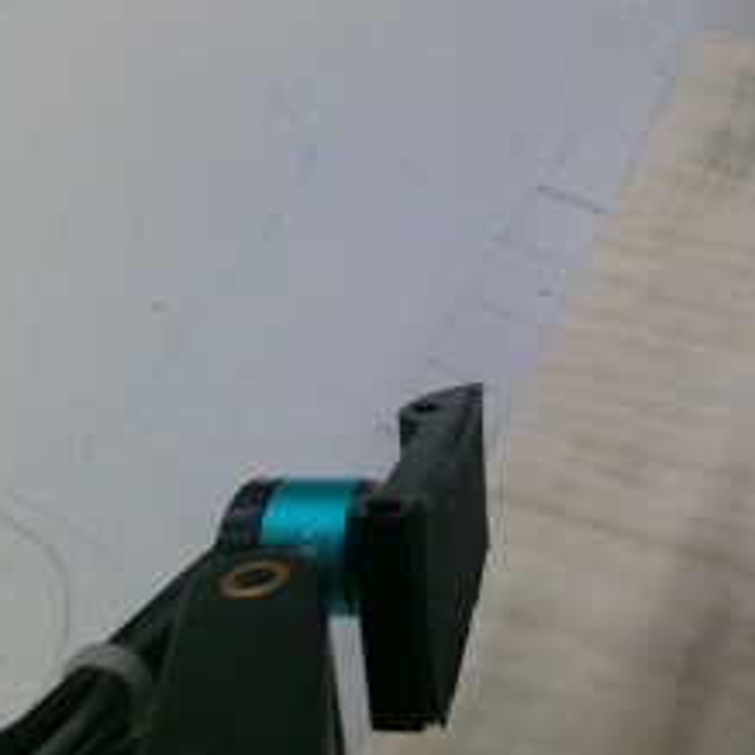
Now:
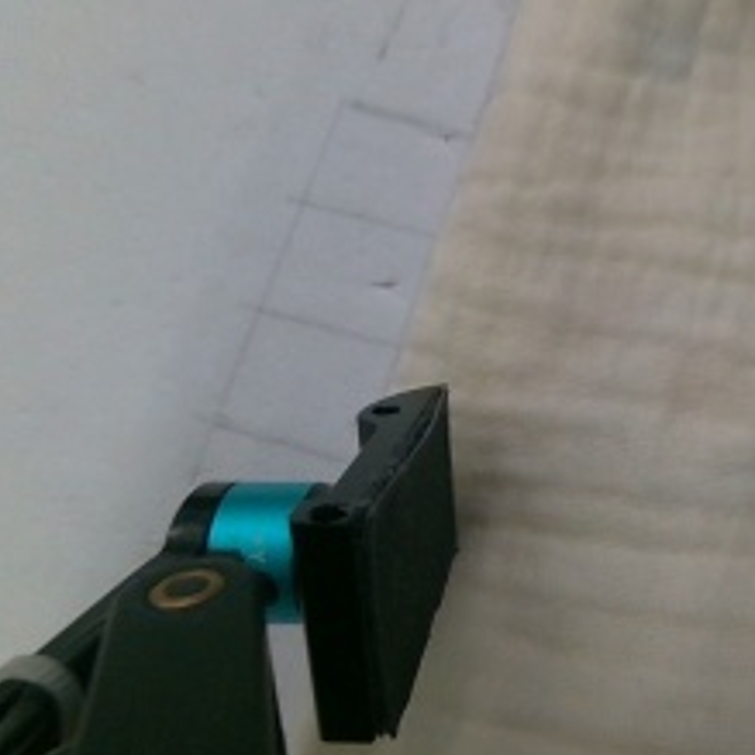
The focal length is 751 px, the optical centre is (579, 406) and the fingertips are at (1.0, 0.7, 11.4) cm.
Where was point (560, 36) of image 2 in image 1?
[669, 145]
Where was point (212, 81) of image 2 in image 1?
[453, 167]
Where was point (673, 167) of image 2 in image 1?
[732, 222]
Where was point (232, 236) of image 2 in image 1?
[451, 256]
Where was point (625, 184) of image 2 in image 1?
[700, 226]
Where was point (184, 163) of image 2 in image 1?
[429, 211]
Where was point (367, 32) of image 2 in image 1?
[552, 148]
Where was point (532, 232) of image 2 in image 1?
[637, 246]
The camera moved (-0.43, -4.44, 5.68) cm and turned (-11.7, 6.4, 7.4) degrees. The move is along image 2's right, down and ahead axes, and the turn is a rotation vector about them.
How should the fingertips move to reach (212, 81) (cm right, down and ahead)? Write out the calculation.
Same point in image 1: (453, 167)
Lens distortion: small
With the camera's turn undone = (453, 167) rotated by (11.7, -6.4, -7.4) degrees = (304, 1)
Disparity in x = 304 − 212 = 92 px
Pixels from centre = 304 − 579 = -275 px
Depth = (focal length × move right − pixels from centre × move ahead) ÷ disparity = (751 × (-0.43) − (-275) × 5.68) ÷ 92 = (-322.93 − (-1562)) ÷ 92 = 1239.07 ÷ 92 = 13.5 cm
Right of the camera = (x − centre x) × depth ÷ focal length = (212 − 579) × 13.5 ÷ 751 = -6.6 cm
Down from the camera = (y − centre y) × depth ÷ focal length = (81 − 406) × 13.5 ÷ 751 = -5.8 cm
Offset = (right, down, depth) − fingertips = (-6.6, -5.8, 13.5) − (1.0, 0.7, 11.4) = (-7.6, -6.5, 2.1) cm
Between the fingers? no
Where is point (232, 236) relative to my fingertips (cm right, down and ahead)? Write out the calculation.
Same point in image 1: (451, 256)
Lens distortion: small
With the camera's turn undone = (451, 256) rotated by (11.7, -6.4, -7.4) degrees = (321, 106)
Disparity in y = 106 − 236 = -130 px
Pixels from centre = 106 − 406 = -300 px
Depth = (focal length × move down − pixels from centre × move ahead) ÷ disparity = (751 × (-4.44) − (-300) × 5.68) ÷ (-130) = (-3334.44 − (-1704)) ÷ (-130) = -1630.44 ÷ (-130) = 12.5 cm
Right of the camera = (x − centre x) × depth ÷ focal length = (232 − 579) × 12.5 ÷ 751 = -5.8 cm
Down from the camera = (y − centre y) × depth ÷ focal length = (236 − 406) × 12.5 ÷ 751 = -2.8 cm
Offset = (right, down, depth) − fingertips = (-5.8, -2.8, 12.5) − (1.0, 0.7, 11.4) = (-6.8, -3.5, 1.1) cm
Between the fingers? no
